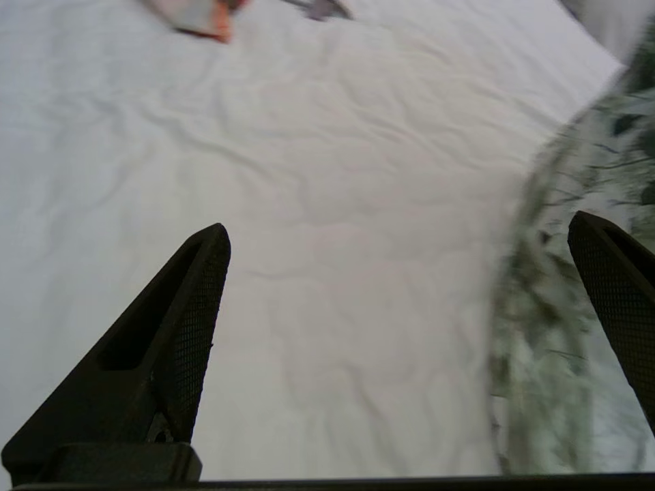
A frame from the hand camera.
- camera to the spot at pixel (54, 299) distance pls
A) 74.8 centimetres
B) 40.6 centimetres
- B
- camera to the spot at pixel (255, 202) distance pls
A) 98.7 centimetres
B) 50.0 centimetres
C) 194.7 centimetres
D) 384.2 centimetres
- B
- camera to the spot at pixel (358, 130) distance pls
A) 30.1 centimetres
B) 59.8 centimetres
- B
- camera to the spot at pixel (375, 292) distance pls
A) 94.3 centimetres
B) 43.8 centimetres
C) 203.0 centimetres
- B
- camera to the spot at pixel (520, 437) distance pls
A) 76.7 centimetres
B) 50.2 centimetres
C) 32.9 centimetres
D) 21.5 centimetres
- C
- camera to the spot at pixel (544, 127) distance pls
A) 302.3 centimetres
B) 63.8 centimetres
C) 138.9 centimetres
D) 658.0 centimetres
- B
